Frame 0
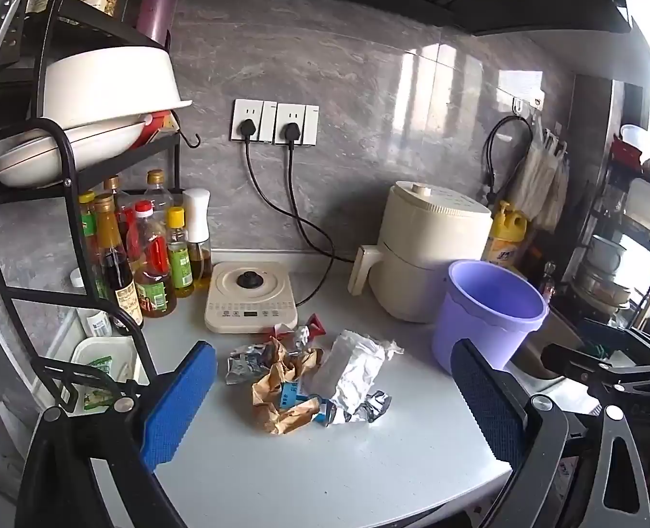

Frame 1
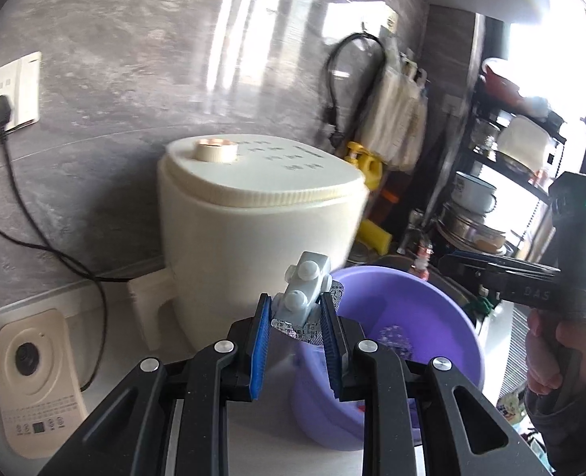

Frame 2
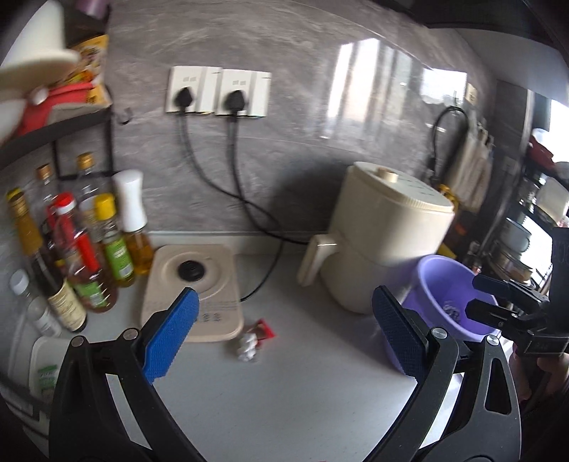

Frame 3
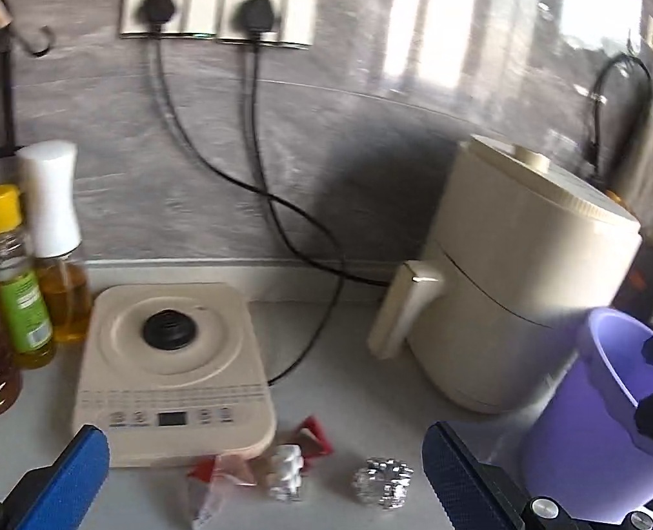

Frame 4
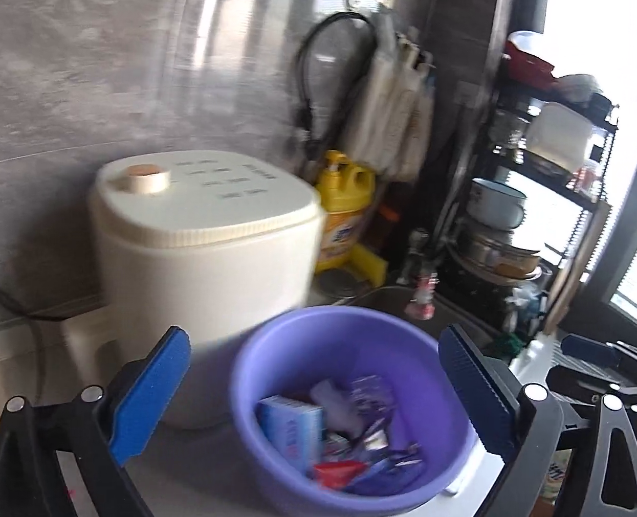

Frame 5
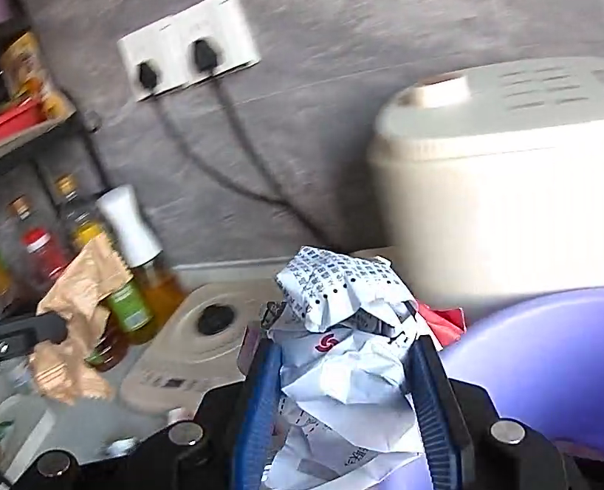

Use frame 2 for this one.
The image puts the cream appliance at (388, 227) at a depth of 0.302m.
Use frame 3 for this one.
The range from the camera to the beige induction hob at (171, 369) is 0.327m.
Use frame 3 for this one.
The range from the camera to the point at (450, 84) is 0.425m.
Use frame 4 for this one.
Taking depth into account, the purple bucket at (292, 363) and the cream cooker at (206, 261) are 0.151m apart.
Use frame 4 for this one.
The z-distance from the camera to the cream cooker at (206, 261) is 0.194m.
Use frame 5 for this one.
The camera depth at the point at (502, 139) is 0.203m.
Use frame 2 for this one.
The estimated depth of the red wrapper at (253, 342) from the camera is 0.296m.
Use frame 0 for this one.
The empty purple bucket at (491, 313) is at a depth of 0.369m.
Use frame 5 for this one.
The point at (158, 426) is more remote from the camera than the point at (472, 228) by 0.232m.
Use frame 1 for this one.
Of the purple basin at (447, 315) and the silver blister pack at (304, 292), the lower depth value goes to the silver blister pack.
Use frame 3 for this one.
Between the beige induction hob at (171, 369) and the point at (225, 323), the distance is 0.083m.
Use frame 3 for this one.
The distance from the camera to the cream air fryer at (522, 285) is 0.321m.
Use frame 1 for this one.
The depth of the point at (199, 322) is 0.238m.
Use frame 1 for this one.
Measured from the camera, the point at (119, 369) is 0.239m away.
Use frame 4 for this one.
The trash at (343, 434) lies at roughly 0.279m from the camera.
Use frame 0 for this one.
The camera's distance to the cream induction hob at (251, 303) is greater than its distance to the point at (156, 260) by 0.080m.
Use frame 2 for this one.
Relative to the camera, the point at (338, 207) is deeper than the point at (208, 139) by 0.059m.
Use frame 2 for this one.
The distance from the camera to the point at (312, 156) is 0.432m.
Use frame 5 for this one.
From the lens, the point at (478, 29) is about 0.369m away.
